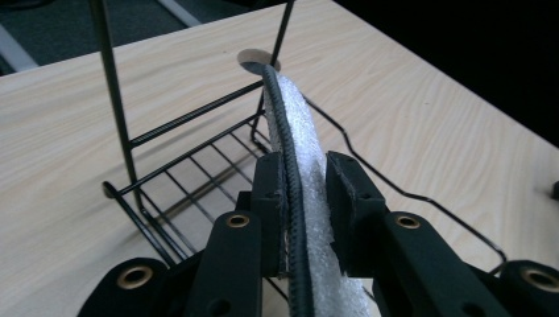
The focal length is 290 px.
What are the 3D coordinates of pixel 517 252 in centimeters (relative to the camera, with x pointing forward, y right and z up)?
(25.6, 21.5, -8.5)

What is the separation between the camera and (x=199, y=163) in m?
0.22

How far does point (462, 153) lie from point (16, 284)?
0.39 m

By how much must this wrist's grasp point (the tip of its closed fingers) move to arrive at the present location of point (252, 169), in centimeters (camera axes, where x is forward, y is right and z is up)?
(11.7, -3.1, -0.1)

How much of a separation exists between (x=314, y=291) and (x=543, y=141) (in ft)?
1.58

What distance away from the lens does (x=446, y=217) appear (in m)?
0.26

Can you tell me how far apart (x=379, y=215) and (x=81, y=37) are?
5.101ft

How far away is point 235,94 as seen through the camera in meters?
0.18

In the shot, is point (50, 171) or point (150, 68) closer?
point (50, 171)

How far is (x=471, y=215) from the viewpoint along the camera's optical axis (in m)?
0.27

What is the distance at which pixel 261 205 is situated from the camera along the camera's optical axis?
77 mm

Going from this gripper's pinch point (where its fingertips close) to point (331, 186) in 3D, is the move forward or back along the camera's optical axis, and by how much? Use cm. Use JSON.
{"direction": "back", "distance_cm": 1.9}

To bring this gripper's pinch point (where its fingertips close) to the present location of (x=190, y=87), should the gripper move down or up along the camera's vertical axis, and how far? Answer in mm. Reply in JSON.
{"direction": "up", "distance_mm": 73}

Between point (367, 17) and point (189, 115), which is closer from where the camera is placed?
point (189, 115)

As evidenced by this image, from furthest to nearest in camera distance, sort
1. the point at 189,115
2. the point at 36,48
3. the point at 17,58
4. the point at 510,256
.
the point at 36,48 > the point at 17,58 > the point at 510,256 > the point at 189,115

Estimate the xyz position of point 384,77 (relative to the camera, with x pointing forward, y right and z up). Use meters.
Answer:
(0.378, 0.139, 0.108)

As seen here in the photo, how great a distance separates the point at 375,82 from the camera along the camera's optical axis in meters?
0.36

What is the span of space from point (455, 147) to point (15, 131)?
40.7 centimetres

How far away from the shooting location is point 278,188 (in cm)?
8.3

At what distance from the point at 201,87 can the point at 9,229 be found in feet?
0.56

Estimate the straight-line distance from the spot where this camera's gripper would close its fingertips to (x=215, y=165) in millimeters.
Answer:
125

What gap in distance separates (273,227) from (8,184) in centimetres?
18.9

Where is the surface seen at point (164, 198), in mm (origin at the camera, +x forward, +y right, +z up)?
(196, -79, -27)

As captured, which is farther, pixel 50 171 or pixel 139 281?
pixel 50 171

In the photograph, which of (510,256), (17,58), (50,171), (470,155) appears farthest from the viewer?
(17,58)

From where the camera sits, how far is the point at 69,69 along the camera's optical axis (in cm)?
24.1

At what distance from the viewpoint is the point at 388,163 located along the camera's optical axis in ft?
0.92
